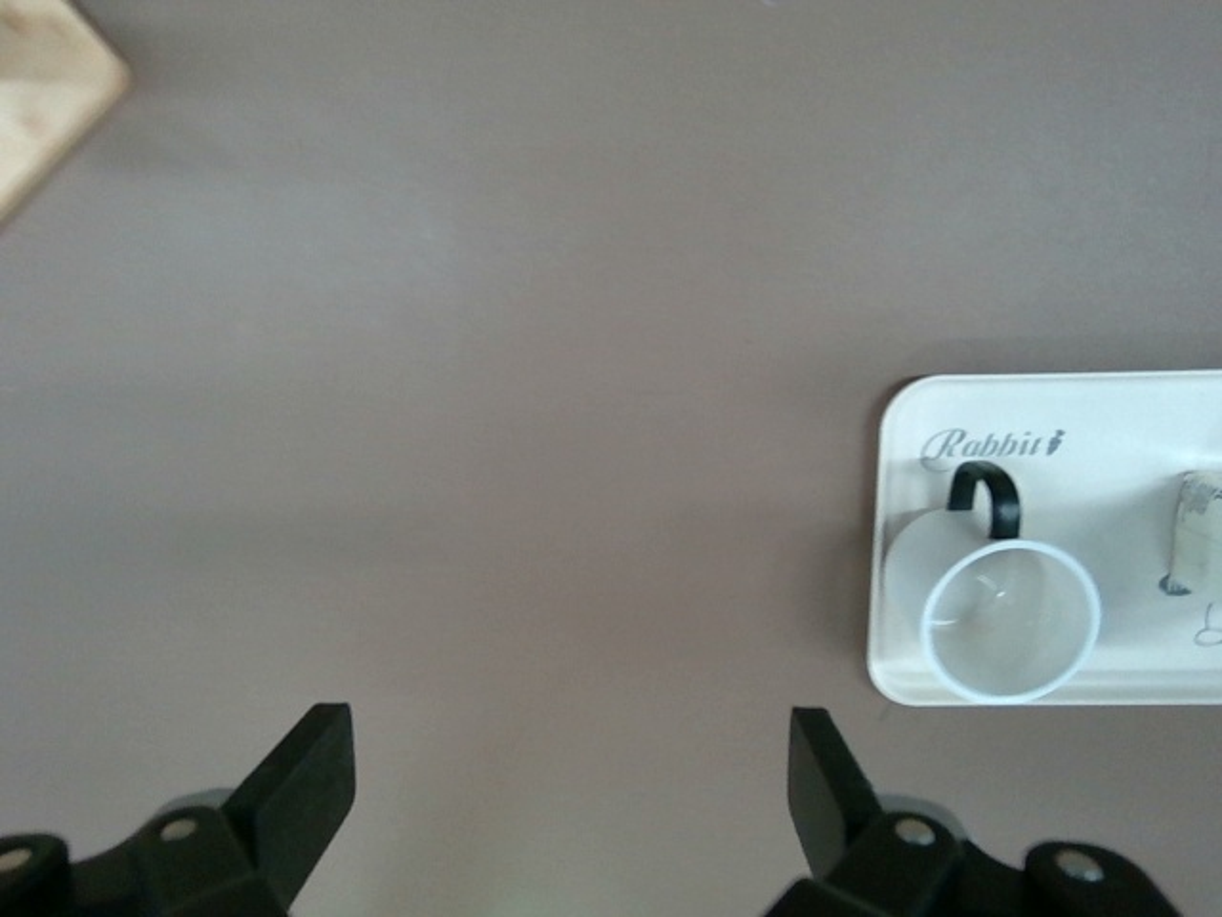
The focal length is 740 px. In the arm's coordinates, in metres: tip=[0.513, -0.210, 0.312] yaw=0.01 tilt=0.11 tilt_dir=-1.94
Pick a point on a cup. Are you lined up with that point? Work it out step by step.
Cup: pixel (1003, 606)
Spot straight below the gripper: (621, 467)
Gap right in the image ~ 0.249 m
Gap up in the image ~ -0.094 m
Image right, in the arm's axes = (cos(yaw), sin(yaw)) = (cos(0.01), sin(0.01)) = (1.000, 0.010)
Image up, in the arm's axes = (-sin(yaw), cos(yaw)) = (-0.010, 1.000)
Move = gap right * image right + gap up * image up = 0.249 * (1.000, 0.010) + (-0.094) * (-0.010, 1.000) = (0.250, -0.092) m
Target = tip + move = (0.513, -0.210) + (0.250, -0.092) = (0.763, -0.302) m
Length of the move = sqrt(0.250**2 + (-0.092)**2) = 0.266 m
Lined up (within 0.02 m)? 0.266 >= 0.02, so no
